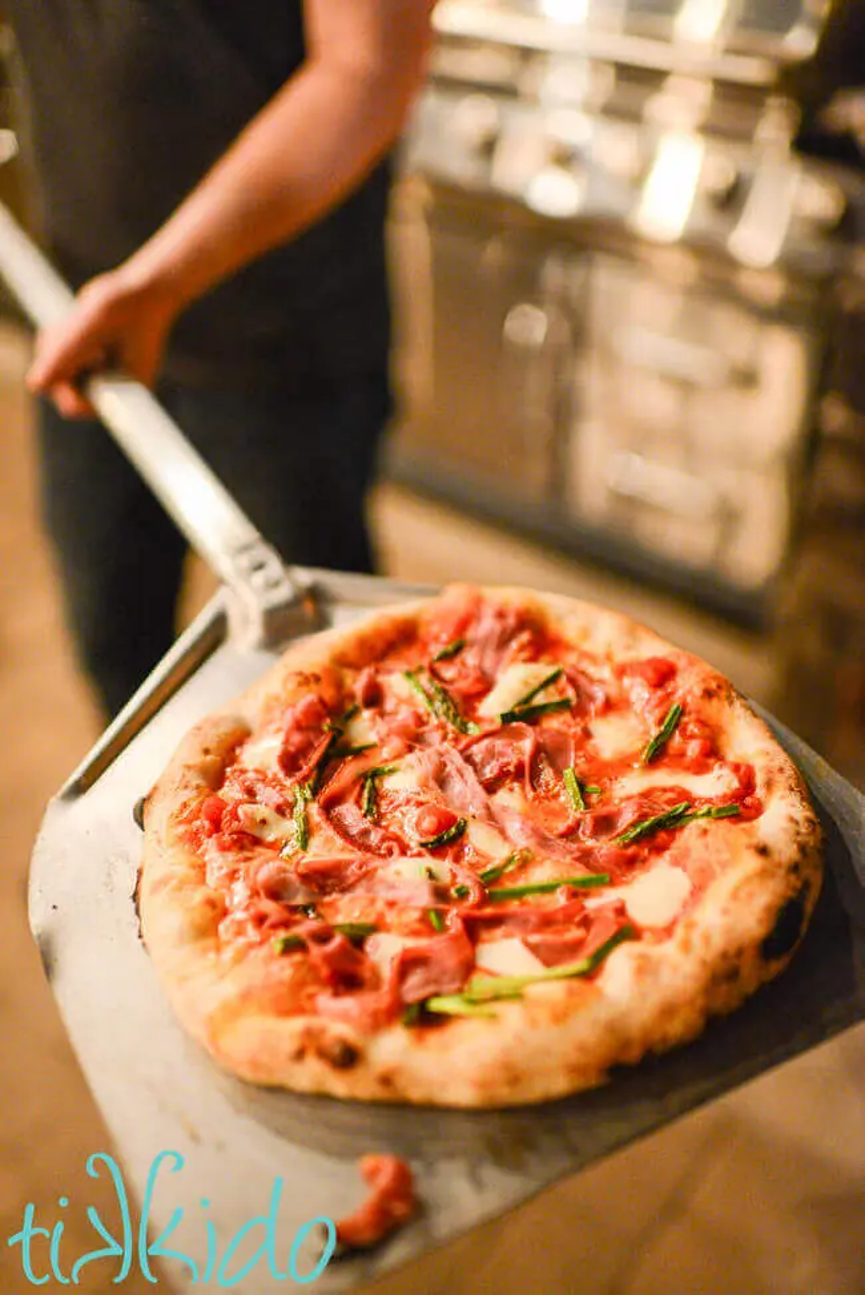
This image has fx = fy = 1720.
3D distance between the pizza seen at column 474, row 856 and the fallen piece of meat seen at column 379, row 1202	17cm
camera range to the fallen piece of meat seen at column 379, row 1202	66cm
further back: the pizza seen at column 474, row 856 or the spot at pixel column 99, row 84	the spot at pixel column 99, row 84
